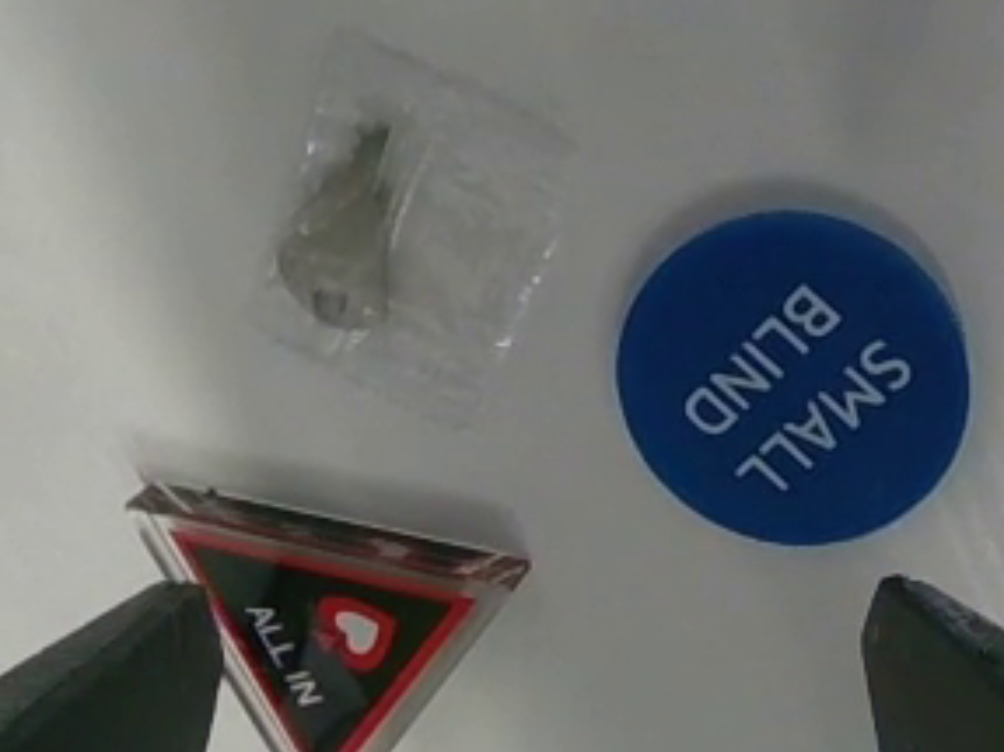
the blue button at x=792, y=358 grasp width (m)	0.048
